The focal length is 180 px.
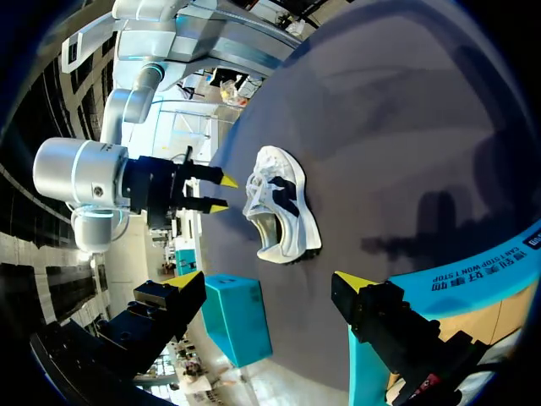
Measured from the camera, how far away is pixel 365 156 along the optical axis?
27.0 centimetres

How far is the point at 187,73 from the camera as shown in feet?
1.926

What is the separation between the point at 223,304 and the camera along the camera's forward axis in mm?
452

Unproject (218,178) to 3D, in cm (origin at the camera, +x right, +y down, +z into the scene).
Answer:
(-8.3, -4.8, 28.5)

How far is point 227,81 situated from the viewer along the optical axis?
6.838 ft

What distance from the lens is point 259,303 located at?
51.6cm

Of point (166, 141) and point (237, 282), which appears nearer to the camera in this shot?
point (237, 282)

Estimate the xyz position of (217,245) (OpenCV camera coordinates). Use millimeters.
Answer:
(-259, 194, 861)

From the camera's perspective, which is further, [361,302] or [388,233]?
[388,233]

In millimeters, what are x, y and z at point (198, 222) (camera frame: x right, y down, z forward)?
(-666, 140, 1588)

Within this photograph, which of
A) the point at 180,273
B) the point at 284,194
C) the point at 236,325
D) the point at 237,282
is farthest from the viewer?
the point at 180,273

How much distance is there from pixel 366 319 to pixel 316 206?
0.314m

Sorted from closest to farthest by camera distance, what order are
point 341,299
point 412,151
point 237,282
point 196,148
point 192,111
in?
point 341,299 < point 412,151 < point 237,282 < point 192,111 < point 196,148

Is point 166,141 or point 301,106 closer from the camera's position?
point 301,106

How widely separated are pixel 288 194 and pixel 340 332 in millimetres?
319

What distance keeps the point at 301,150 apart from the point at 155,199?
324 mm

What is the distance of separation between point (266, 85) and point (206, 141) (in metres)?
3.139

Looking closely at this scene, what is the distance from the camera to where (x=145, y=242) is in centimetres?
559.0

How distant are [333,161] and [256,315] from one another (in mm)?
498

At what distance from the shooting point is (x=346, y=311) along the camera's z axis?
8.2 cm

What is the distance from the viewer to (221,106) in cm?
309.5

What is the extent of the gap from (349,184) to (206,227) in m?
0.906

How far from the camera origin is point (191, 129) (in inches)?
126.67
